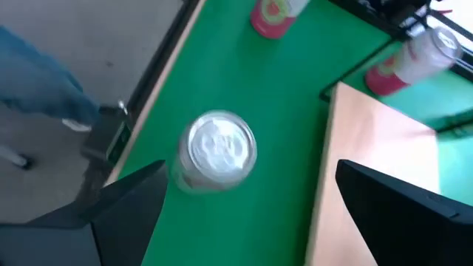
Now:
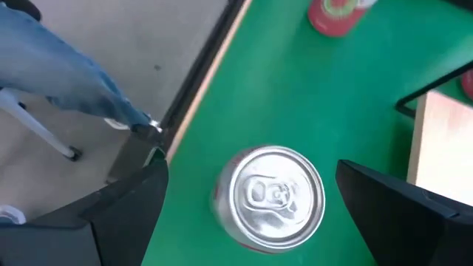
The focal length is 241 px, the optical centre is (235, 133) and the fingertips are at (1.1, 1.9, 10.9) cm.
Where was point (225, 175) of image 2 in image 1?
[184, 135]
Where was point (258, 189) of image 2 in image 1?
[208, 141]
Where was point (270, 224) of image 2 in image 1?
[218, 164]
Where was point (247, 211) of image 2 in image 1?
[202, 156]
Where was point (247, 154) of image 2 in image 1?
[200, 120]
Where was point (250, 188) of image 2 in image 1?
[203, 141]
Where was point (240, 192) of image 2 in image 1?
[196, 145]
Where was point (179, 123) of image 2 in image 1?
[141, 109]
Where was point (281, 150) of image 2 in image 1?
[226, 117]
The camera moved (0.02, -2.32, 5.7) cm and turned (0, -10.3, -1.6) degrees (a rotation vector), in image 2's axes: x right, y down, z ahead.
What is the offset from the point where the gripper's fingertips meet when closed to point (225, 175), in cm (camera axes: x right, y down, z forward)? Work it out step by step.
Match in image 1: (184, 135)
Lens distortion: small
With the camera's turn undone = (184, 135) rotated by (0, 10.3, 1.6) degrees = (228, 134)
Shift in y = 134 - 175 = -41 px
Pixels from centre = 134 - 133 = 1 px
Depth = (focal length × move down - pixels from centre × move ahead) / shift = (241 × (-2.32) - 1 × 5.7) / (-41) = (-559.12 - 5.7) / (-41) = -564.82 / (-41) = 13.8 cm
Right of the camera = (x - centre x) × depth / focal length = (225 - 235) × 13.8 / 241 = -0.6 cm
Down from the camera = (y - centre y) × depth / focal length = (175 - 133) × 13.8 / 241 = 2.4 cm
From the fingertips = (right, down, depth) - fingertips = (-0.6, 2.4, 13.8) - (1.1, 1.9, 10.9) = (-1.7, 0.5, 2.9) cm
Would closing now pinch that exact spot? no
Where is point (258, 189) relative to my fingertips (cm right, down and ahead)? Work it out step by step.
Match in image 1: (208, 141)
Lens distortion: small
With the camera's turn undone = (208, 141) rotated by (0, 10.3, 1.6) degrees = (251, 141)
Shift in y = 141 - 189 = -48 px
Pixels from centre = 141 - 133 = 8 px
Depth = (focal length × move down - pixels from centre × move ahead) / shift = (241 × (-2.32) - 8 × 5.7) / (-48) = (-559.12 - 45.6) / (-48) = -604.72 / (-48) = 12.6 cm
Right of the camera = (x - centre x) × depth / focal length = (258 - 235) × 12.6 / 241 = 1.2 cm
Down from the camera = (y - centre y) × depth / focal length = (189 - 133) × 12.6 / 241 = 2.9 cm
From the fingertips = (right, down, depth) - fingertips = (1.2, 2.9, 12.6) - (1.1, 1.9, 10.9) = (0.1, 1.0, 1.7) cm
Would closing now pinch that exact spot? maybe
